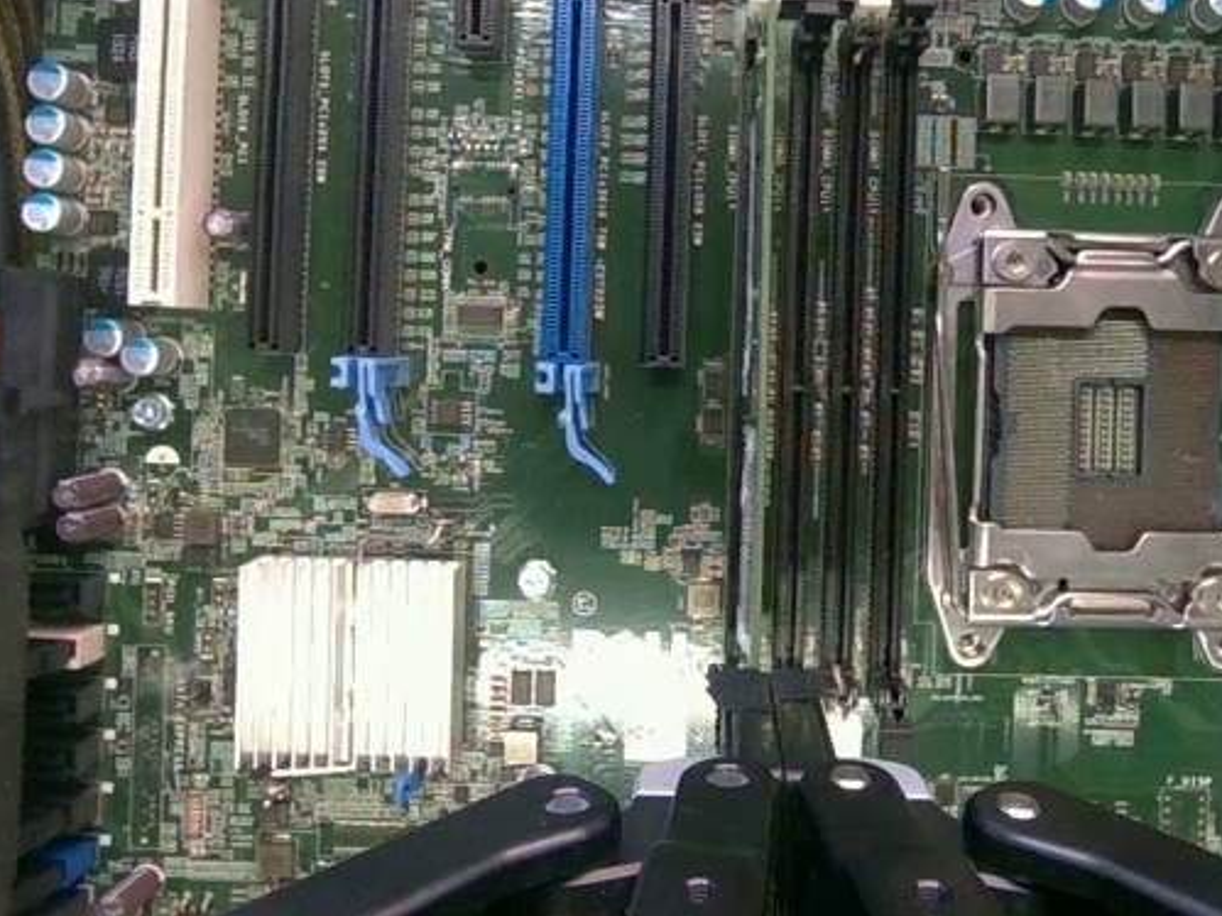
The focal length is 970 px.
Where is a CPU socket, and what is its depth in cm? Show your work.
Location: (1117, 483)
Edge pixels: (1116, 624), (1120, 235)
Apparent size = √((1120 - 1116)² + (624 - 235)²) = 389 px
Actual size ≈ 8.3 cm
Depth = focal length × actual size / apparent size = 970 × 8.3 / 389 = 20.7 cm
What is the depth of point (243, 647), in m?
0.193
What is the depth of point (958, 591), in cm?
20.4
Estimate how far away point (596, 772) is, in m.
0.204
